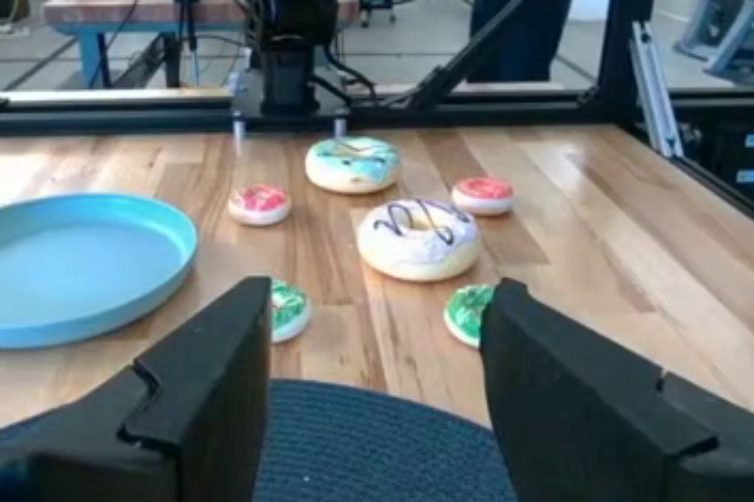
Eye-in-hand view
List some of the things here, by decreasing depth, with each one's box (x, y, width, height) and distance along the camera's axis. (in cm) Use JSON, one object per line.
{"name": "white frosted donut", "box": [305, 137, 94, 57], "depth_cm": 60.3}
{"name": "white frosted donut", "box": [451, 177, 64, 39], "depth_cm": 56.4}
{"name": "white frosted donut", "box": [229, 184, 61, 42], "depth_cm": 54.8}
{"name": "white frosted donut", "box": [357, 199, 121, 83], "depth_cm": 46.1}

